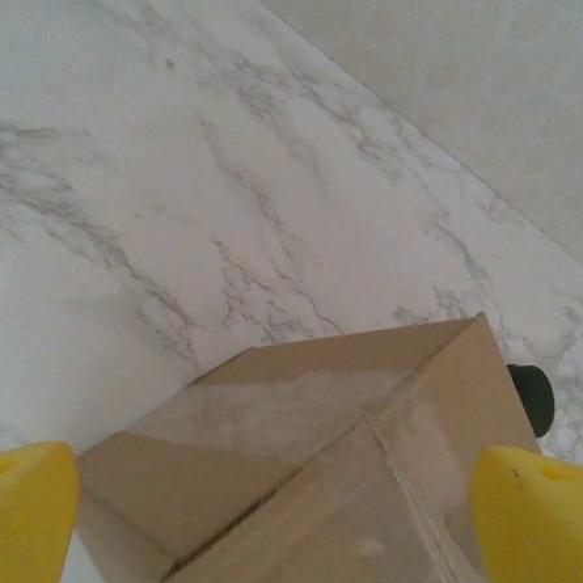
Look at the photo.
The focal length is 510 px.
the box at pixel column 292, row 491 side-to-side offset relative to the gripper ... Right 0.4 cm
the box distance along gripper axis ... 1.9 cm
